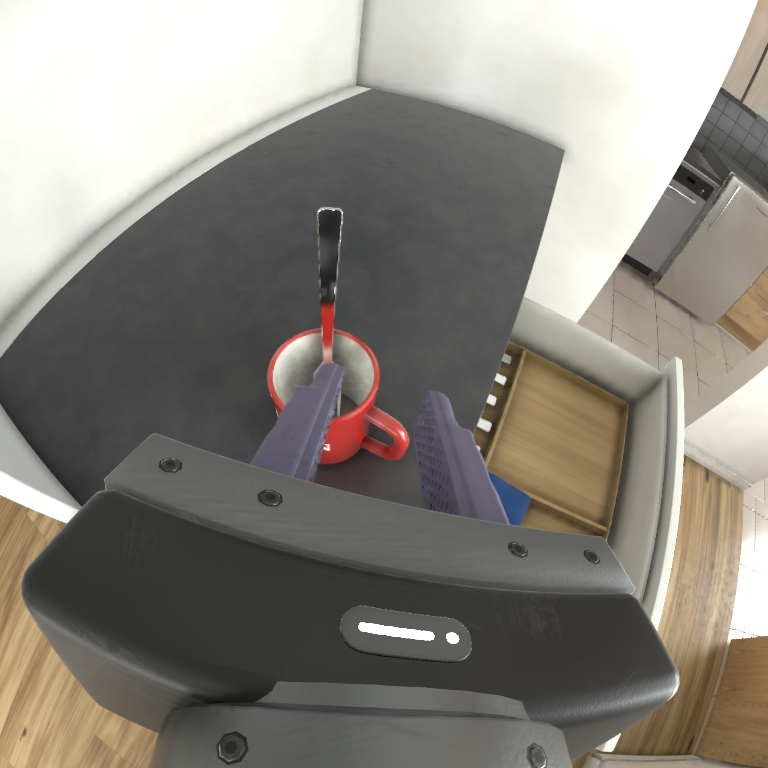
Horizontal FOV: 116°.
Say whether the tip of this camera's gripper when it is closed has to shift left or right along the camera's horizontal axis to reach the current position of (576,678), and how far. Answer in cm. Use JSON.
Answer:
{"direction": "right", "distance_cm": 3.1}

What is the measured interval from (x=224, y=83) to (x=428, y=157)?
17.20 inches

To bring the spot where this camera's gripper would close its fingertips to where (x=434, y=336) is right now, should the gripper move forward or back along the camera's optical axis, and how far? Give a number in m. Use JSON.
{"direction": "forward", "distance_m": 0.225}

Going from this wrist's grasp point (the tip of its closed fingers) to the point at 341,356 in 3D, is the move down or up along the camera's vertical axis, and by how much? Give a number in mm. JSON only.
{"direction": "up", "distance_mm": 30}

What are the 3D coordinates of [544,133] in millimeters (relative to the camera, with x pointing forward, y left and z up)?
(806, -434, 677)

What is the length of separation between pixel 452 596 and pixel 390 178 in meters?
0.654

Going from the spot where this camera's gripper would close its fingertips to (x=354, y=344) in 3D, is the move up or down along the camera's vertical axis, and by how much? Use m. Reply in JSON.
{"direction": "up", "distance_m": 0.038}

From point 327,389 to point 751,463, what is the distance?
213.3 centimetres

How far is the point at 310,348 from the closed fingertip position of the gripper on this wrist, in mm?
129

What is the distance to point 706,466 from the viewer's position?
4.518 ft

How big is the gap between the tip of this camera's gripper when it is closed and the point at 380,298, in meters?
0.268

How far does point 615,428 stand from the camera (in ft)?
1.821

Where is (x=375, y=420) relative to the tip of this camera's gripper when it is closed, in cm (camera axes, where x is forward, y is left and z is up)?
(7.9, 0.4, -1.8)

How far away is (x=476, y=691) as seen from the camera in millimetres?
37

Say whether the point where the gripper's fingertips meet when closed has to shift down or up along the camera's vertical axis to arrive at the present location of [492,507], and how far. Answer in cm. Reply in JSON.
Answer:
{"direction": "down", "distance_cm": 2.7}

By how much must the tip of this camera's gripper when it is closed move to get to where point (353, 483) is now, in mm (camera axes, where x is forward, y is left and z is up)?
(134, 24, -78)

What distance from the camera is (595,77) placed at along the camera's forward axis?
2.010 feet

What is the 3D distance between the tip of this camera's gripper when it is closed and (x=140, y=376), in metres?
0.304

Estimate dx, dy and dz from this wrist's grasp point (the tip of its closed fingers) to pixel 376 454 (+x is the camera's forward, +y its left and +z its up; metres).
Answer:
(0.126, 0.004, -0.051)

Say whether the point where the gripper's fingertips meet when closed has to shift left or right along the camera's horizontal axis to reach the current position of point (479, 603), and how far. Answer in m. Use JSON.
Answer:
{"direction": "right", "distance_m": 0.018}
